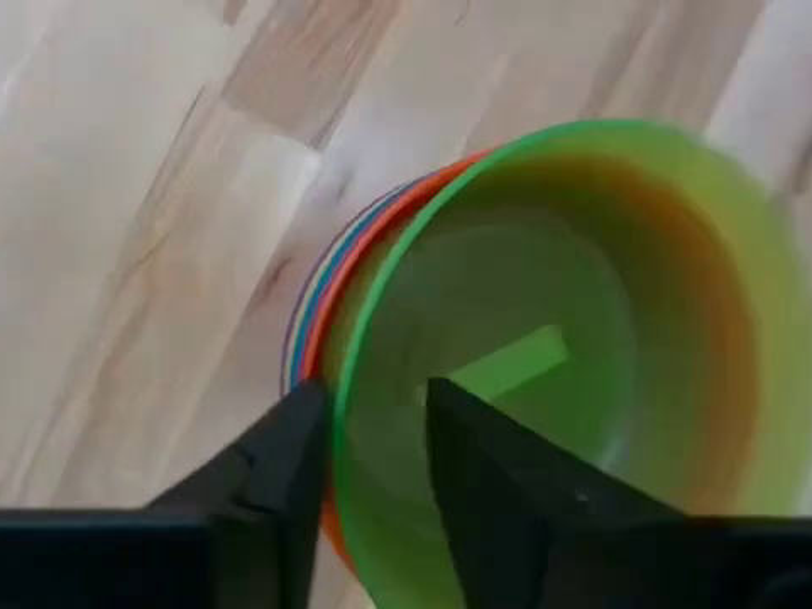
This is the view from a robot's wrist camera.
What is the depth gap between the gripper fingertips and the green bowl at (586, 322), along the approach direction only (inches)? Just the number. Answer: 1.9
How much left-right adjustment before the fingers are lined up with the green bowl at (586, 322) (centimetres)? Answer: 6.1 to the right
